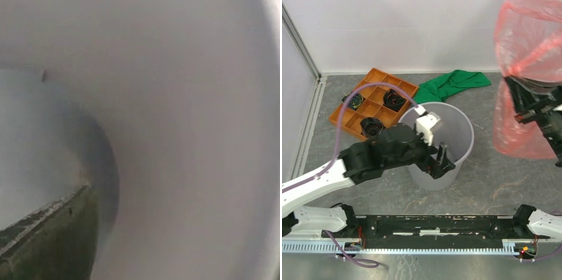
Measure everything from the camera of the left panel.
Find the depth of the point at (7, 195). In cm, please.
41.0 cm
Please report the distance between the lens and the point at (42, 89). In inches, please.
16.9 in
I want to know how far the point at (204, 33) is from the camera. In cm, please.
21.3 cm
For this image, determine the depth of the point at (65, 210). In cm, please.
12.8 cm
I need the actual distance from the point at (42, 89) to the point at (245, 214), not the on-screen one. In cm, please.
28.4 cm
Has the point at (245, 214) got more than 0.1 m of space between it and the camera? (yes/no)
Yes
